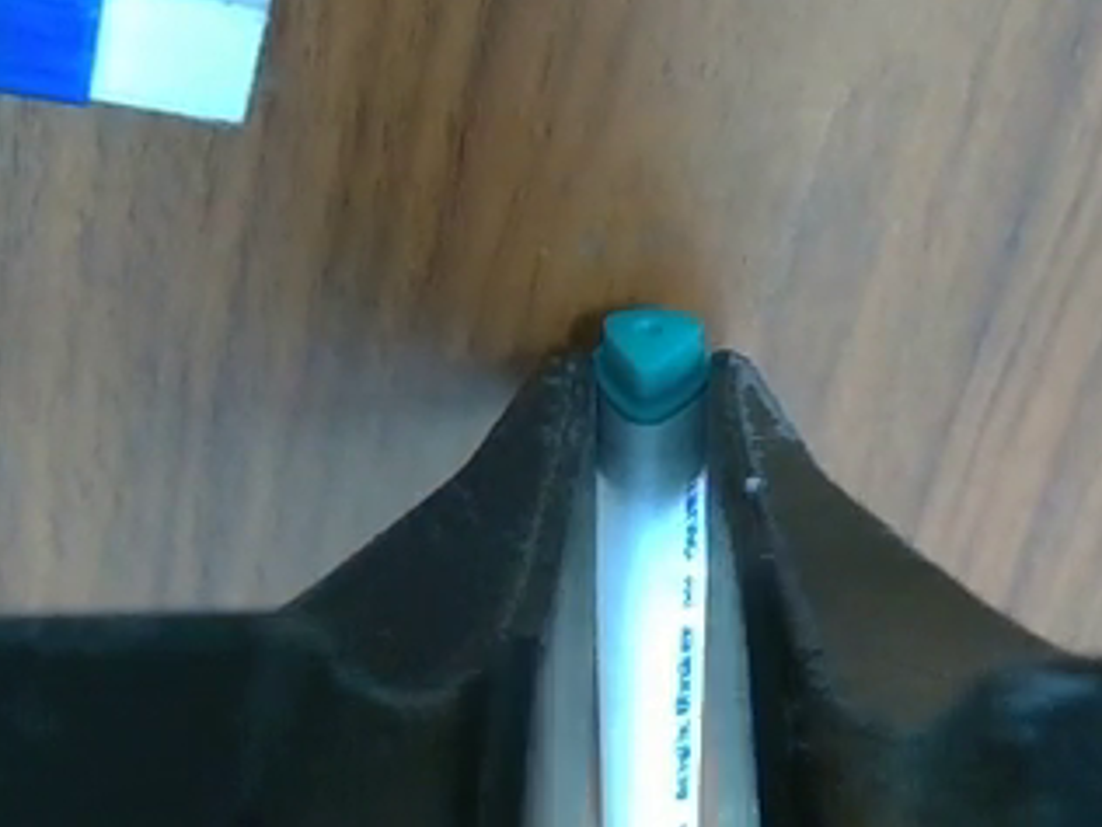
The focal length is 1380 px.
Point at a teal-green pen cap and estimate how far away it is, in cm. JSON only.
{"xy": [653, 357], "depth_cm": 14.0}
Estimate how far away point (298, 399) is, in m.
0.144
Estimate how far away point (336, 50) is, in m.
0.126
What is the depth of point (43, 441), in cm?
13.8
